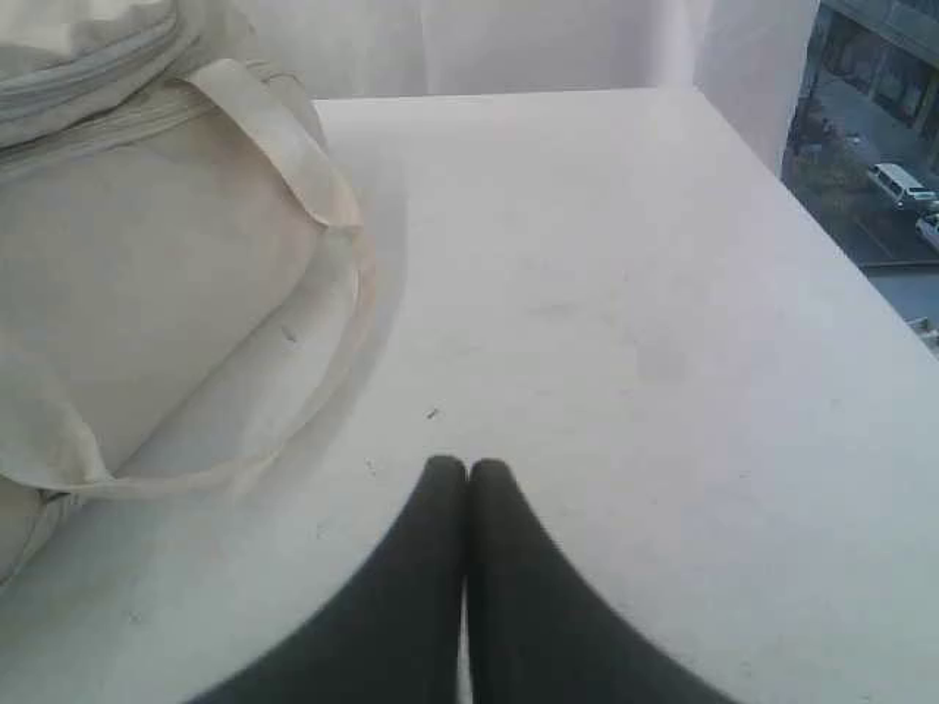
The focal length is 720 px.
Any duffel bag in view?
yes
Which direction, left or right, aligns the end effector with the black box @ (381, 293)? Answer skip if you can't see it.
skip
